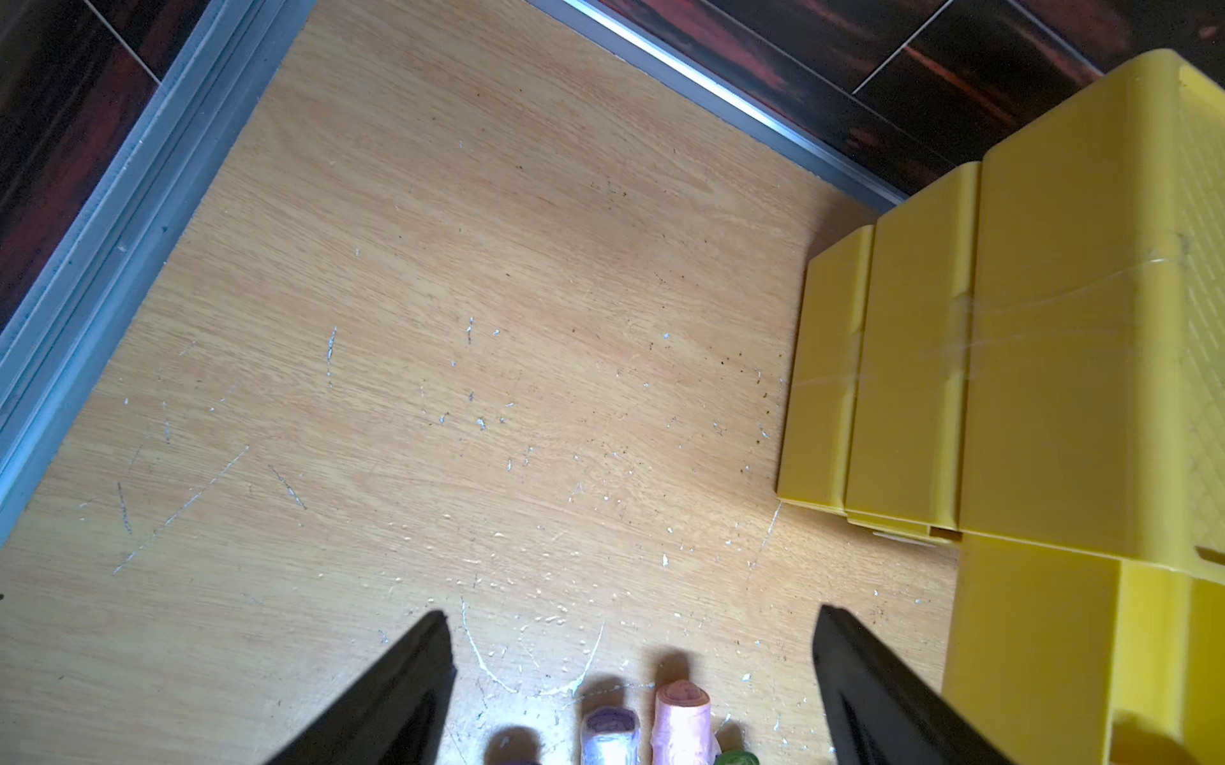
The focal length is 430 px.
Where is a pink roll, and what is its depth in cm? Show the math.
Pixel: (683, 739)
Endpoints: (654, 722), (711, 722)
Span in pixels = 711 − 654 = 57 px
Actual span ≈ 3.7 cm
Depth = focal length × actual span / span in pixels = 430 × 3.7 / 57 = 27.9 cm
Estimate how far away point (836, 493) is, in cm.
28.6
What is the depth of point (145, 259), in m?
0.26
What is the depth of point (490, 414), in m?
0.30
